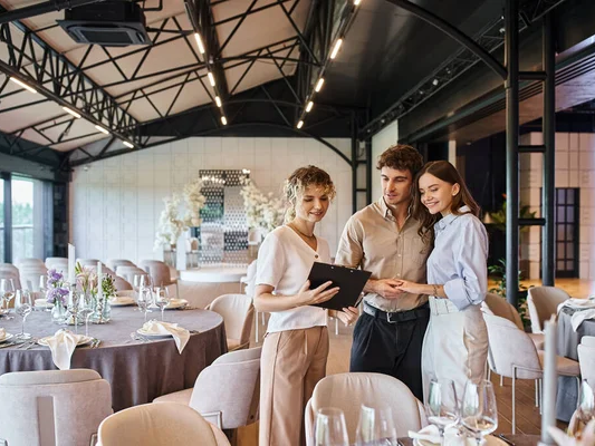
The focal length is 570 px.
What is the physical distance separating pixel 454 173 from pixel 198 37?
4.92 metres

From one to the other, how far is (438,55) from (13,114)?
7863 mm

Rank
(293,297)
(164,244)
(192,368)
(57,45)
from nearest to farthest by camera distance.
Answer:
(293,297)
(192,368)
(57,45)
(164,244)

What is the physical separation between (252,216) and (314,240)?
344 inches

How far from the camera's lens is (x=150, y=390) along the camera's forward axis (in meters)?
3.68

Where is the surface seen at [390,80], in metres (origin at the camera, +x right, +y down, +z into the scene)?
(1.98, -3.04, 12.29)

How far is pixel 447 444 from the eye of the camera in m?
1.67

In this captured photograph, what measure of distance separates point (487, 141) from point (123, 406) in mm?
15447

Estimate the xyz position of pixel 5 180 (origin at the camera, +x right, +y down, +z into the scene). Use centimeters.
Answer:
(-634, -93, 1243)

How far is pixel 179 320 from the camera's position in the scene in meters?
4.54

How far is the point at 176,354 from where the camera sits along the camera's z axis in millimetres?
3812

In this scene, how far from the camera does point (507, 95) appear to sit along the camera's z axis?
610 centimetres

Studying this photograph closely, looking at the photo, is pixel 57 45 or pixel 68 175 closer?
pixel 57 45

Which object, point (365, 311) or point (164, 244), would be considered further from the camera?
point (164, 244)

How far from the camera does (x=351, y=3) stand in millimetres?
5783

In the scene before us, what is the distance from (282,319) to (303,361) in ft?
0.71

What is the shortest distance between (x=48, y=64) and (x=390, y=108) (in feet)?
21.3

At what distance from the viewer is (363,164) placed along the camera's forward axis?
54.5 feet

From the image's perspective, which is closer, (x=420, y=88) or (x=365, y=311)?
(x=365, y=311)

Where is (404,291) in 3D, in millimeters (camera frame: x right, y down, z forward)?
(494, 316, 2650)

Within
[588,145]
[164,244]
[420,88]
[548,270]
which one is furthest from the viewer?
[588,145]

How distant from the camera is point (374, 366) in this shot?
113 inches

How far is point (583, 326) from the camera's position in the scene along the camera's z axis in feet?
14.8
